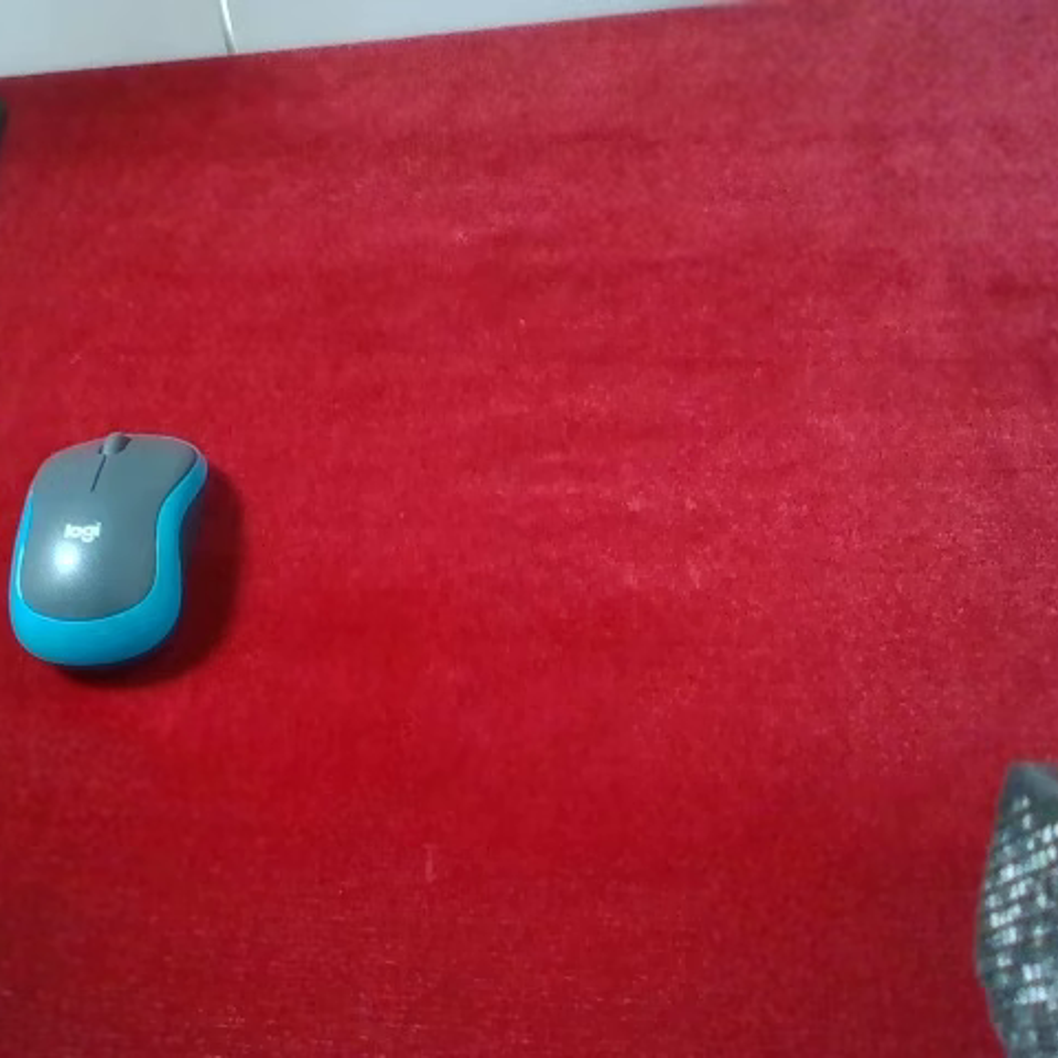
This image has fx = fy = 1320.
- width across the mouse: 5.4 cm
